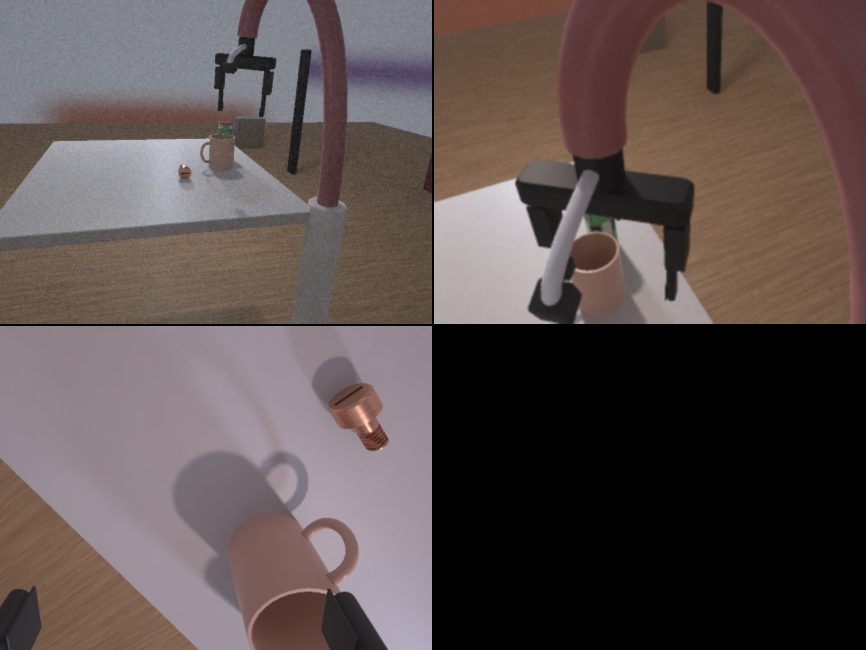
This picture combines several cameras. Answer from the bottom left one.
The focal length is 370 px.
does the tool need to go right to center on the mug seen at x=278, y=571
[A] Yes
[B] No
[A]
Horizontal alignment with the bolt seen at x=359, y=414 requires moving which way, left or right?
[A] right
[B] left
[A]
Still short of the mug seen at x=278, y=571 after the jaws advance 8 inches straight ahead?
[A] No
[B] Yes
[A]
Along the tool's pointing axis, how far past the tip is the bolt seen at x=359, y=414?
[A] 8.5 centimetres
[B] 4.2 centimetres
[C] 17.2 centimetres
[C]
